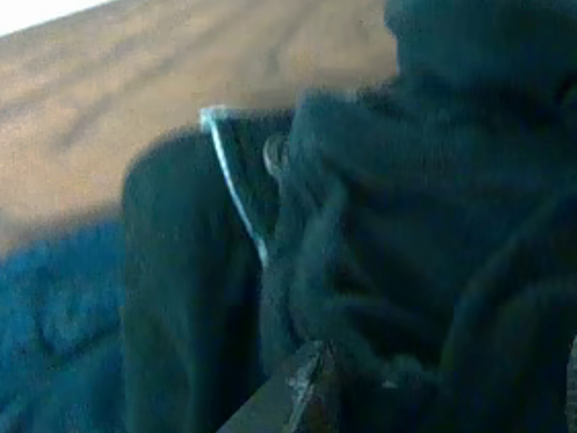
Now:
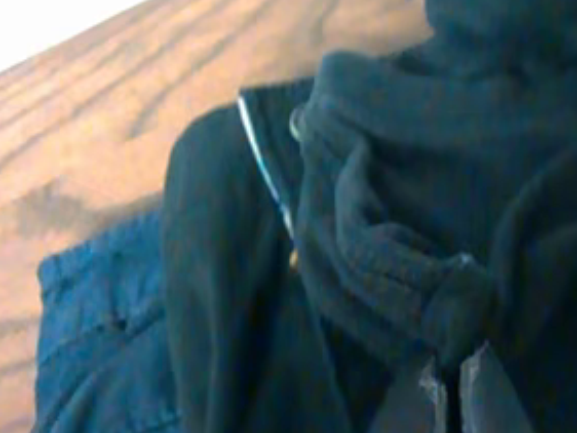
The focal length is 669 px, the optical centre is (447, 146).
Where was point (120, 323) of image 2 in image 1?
[46, 343]
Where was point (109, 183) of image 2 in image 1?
[34, 193]
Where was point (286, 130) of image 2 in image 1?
[260, 161]
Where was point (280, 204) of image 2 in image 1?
[254, 235]
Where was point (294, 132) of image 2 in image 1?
[269, 165]
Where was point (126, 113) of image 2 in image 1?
[58, 121]
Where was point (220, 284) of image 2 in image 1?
[187, 309]
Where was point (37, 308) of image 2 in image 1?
out of view
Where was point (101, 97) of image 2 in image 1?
[32, 102]
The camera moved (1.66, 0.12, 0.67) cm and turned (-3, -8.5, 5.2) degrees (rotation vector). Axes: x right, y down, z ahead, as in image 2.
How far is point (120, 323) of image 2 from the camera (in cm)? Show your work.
In image 1: (46, 343)
Lens distortion: small
Corrected for the turn = (46, 343) rotated by (3, 8.5, -5.2) degrees = (191, 321)
Parallax in x = 191 − 120 = 71 px
Pixels from centre = 191 − 447 = -256 px
Depth = (focal length × move right − pixels from centre × move ahead) / parallax = (669 × 1.66 − (-256) × 0.67) / 71 = (1110.54 − (-171.52)) / 71 = 1282.06 / 71 = 18.1 cm
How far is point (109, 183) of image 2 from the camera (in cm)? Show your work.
In image 1: (34, 193)
Lens distortion: small
Corrected for the turn = (34, 193) rotated by (3, 8.5, -5.2) degrees = (165, 186)
Parallax in x = 165 − 109 = 56 px
Pixels from centre = 165 − 447 = -282 px
Depth = (focal length × move right − pixels from centre × move ahead) / parallax = (669 × 1.66 − (-282) × 0.67) / 56 = (1110.54 − (-188.94)) / 56 = 1299.48 / 56 = 23.2 cm
